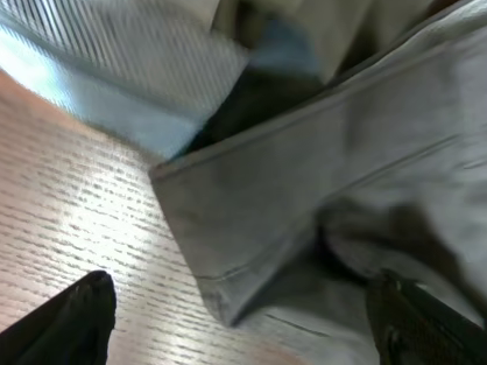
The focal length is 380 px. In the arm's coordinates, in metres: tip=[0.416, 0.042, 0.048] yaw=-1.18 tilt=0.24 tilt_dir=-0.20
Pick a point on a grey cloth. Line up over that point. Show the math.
Grey cloth: pixel (461, 132)
Where the gripper would land: (223, 213)
Error right in the image ~ 0.095 m
Error up in the image ~ 0.028 m
Image right, in the arm's axes = (cos(yaw), sin(yaw)) = (cos(-1.18), sin(-1.18)) = (0.381, -0.925)
Image up, in the arm's axes = (-sin(yaw), cos(yaw)) = (0.925, 0.381)
Move = error right * image right + error up * image up = 0.095 * (0.381, -0.925) + 0.028 * (0.925, 0.381) = (0.062, -0.077) m
New position = tip + move = (0.416, 0.042) + (0.062, -0.077) = (0.478, -0.035) m
Length of the move = sqrt(0.062**2 + (-0.077)**2) = 0.099 m
Lined up before moving (within 0.02 m)? 0.099 >= 0.02, so no
